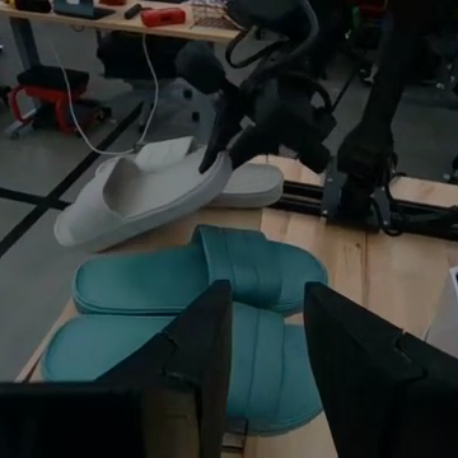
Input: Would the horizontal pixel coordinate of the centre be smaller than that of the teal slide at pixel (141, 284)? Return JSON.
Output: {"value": "no"}
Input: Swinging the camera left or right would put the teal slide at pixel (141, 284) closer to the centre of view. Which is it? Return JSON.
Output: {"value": "left"}
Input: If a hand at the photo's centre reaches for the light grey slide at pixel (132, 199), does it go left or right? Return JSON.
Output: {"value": "left"}
